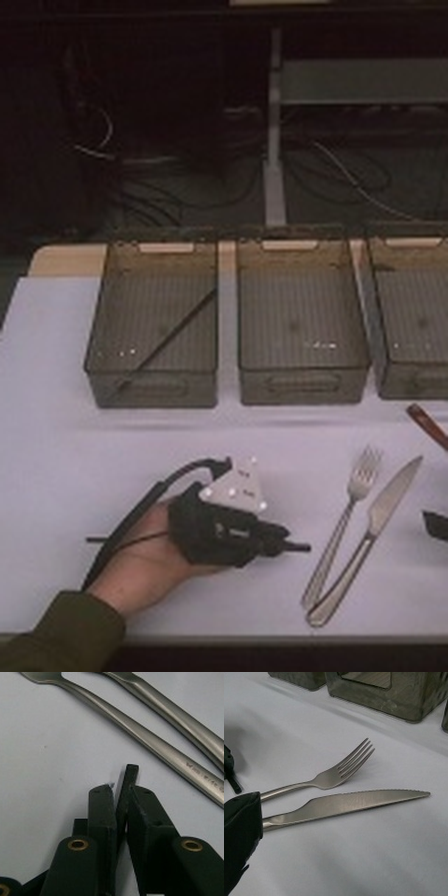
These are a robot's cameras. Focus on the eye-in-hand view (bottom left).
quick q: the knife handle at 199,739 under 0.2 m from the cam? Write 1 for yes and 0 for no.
1
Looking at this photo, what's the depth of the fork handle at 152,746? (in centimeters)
13.8 cm
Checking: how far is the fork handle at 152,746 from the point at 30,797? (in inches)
2.8 in
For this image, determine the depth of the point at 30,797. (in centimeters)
11.6 cm
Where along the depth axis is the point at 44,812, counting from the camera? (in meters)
0.114 m
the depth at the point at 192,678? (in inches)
7.0 in
